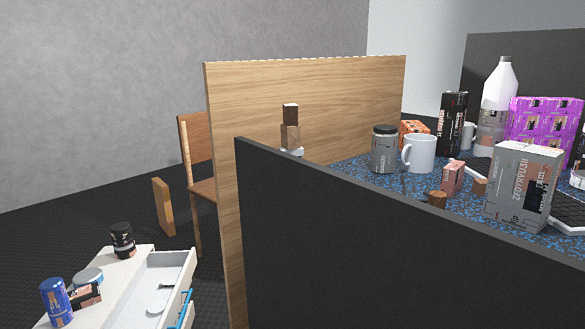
Need depth of the block at [290, 115] from the camera. (Unit: cm) No need to be exact. Digits only.
74
Find which of the bottle at [495, 108] and the point at [399, 147] lies farther from the camera.
point at [399, 147]
What's the range from the camera to the point at [467, 119]? (Unit: cm) No need to be exact. Digits only.
145
How far away does the mug at [418, 153] sit from the point where this was shot? (Unit: cm) No need to be exact. Digits only.
91
Find the depth of the jar at [384, 149]. (Unit: cm) No need to be exact. Digits only.
89
I'd like the distance from the camera to the point at [518, 89]. (Unit: cm) No need to be exact. Digits only.
127
Which one is less deep in the scene, the point at [402, 128] or the point at [364, 133]?
point at [402, 128]
